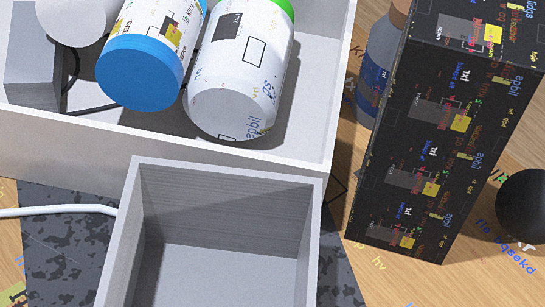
In this photo, does the jar at pixel (x=240, y=68) lie less than 8.6 in from the point the shot was taken from? Answer yes or no. no
camera to point (x=119, y=184) distance pls 19.7 in
How far is the block at pixel (x=32, y=62) located from the jar at pixel (x=240, y=68)? 5.9 in
Of point (x=514, y=102) and point (x=353, y=183), is the latter farther from the camera? Answer yes or no. yes
